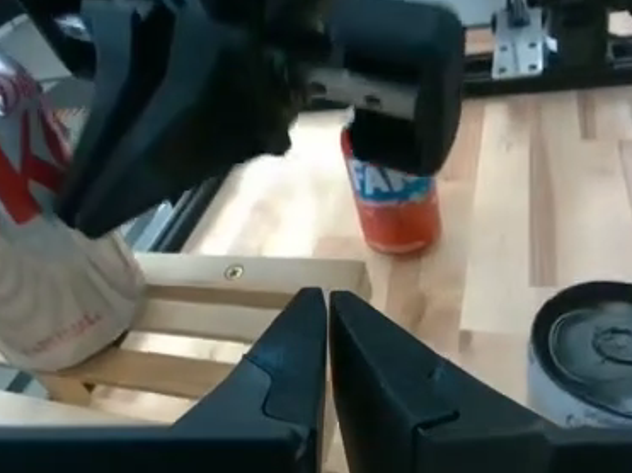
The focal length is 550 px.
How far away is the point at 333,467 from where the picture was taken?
13.14 inches

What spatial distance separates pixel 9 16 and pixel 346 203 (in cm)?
534.2

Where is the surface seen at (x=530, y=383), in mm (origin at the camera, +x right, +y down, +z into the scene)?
(75, 52, 202)

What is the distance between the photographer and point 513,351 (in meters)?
0.376

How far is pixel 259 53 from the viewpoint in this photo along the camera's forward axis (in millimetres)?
170

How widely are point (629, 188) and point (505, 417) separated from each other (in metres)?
0.468

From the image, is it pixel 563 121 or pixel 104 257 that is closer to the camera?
pixel 104 257

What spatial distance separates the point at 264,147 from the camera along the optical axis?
0.678ft

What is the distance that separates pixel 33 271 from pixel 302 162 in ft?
1.438

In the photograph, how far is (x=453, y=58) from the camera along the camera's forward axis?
0.159m

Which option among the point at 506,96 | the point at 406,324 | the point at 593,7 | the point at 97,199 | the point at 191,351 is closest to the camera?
the point at 97,199

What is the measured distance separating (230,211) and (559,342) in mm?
419

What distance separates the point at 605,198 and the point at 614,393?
0.327 m

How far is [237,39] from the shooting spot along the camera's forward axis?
0.166m

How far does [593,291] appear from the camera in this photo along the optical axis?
0.676 feet

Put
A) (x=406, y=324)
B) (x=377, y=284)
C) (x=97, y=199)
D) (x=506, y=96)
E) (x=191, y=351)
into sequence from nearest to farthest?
(x=97, y=199)
(x=191, y=351)
(x=406, y=324)
(x=377, y=284)
(x=506, y=96)

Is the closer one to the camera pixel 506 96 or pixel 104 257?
pixel 104 257

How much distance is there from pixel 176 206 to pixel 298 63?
0.414 metres

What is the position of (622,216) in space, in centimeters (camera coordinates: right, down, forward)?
(23.5, -1.6, 44.2)

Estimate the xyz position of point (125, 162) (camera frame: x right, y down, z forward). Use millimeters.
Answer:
(-62, -24, 173)

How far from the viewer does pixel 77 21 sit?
225 mm

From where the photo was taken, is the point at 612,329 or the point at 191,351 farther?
the point at 191,351

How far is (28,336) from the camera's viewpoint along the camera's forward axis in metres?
0.200
